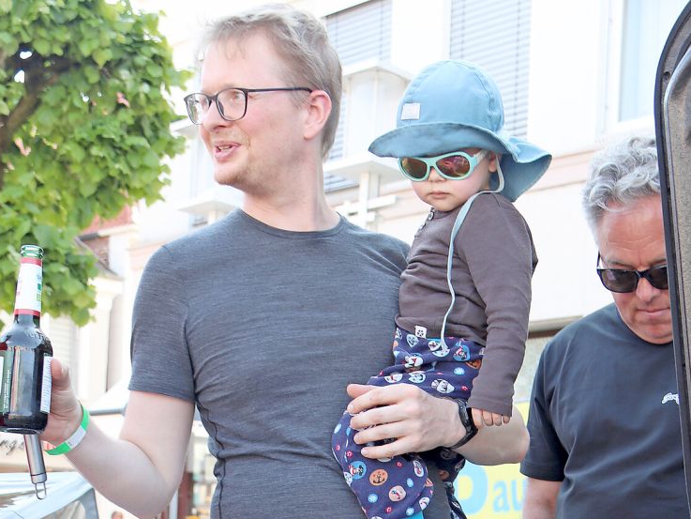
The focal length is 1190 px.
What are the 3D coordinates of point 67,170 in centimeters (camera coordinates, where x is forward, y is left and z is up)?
(860, 201, 65)

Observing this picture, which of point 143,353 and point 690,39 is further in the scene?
point 143,353

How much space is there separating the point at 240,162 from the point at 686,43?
3.40ft

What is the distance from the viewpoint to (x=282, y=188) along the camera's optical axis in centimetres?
268

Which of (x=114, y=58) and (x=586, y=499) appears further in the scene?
(x=114, y=58)

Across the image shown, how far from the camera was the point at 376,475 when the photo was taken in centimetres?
240

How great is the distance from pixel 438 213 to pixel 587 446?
35.1 inches

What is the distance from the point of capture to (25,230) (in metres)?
7.98

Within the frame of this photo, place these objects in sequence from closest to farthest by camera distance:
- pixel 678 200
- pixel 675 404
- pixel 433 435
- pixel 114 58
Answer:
pixel 678 200 → pixel 433 435 → pixel 675 404 → pixel 114 58

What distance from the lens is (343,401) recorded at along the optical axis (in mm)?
2504

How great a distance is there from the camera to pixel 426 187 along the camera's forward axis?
108 inches

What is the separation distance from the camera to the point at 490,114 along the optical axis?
2.75 metres

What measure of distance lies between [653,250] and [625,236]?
0.26 feet

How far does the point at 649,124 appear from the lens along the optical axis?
986 cm

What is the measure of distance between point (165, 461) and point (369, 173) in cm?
819

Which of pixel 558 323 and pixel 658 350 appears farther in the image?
pixel 558 323

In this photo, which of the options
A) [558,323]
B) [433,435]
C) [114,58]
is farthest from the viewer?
[558,323]

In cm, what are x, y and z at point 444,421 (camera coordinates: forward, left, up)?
(243, -20, -33)

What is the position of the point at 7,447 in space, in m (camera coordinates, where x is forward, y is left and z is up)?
(24.05, 6.86, -3.80)

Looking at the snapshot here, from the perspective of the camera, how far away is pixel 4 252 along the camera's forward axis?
26.0 ft

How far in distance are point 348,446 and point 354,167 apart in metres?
8.13

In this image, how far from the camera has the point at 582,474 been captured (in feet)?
10.6

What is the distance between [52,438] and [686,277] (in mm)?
1205
